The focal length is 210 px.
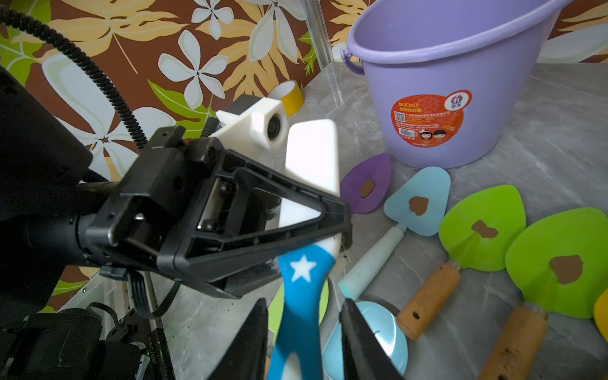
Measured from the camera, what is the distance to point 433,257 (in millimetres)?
253

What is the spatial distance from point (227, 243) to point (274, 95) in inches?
21.68

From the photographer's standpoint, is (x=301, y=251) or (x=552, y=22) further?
(x=552, y=22)

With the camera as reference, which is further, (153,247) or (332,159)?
(332,159)

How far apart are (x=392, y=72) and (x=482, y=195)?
6.91 inches

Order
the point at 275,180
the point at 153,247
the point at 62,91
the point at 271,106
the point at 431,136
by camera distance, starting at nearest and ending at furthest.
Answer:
1. the point at 153,247
2. the point at 275,180
3. the point at 271,106
4. the point at 431,136
5. the point at 62,91

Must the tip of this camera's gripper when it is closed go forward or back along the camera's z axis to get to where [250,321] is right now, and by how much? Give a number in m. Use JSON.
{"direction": "back", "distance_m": 0.017}

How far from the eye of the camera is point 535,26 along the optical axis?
0.551ft

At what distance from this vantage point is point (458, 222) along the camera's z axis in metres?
0.26

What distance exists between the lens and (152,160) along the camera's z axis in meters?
0.10

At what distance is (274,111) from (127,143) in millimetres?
452

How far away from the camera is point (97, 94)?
39.8 cm

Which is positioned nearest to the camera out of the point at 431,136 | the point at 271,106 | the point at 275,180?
the point at 275,180

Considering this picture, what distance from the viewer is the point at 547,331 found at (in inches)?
7.30

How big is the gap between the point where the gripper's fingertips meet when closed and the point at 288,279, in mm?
14

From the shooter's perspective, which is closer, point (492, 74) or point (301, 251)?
point (301, 251)

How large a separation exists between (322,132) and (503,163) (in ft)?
0.96

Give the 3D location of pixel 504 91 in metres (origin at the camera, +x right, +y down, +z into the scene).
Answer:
(0.205, -0.092, 0.216)

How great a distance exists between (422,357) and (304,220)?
8.06 inches

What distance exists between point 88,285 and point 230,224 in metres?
0.61

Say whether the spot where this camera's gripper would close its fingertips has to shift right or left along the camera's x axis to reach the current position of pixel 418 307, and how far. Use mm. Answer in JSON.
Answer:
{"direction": "right", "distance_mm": 110}

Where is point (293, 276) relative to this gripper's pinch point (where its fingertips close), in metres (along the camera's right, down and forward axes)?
(-0.005, -0.013, 0.003)

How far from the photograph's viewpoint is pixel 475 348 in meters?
0.20

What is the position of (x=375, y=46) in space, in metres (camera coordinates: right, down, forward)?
(0.104, -0.190, 0.304)

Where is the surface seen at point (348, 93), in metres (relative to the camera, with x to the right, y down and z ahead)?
(0.112, -0.219, 0.525)

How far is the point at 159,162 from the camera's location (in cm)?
10.0

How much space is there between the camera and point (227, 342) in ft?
0.95
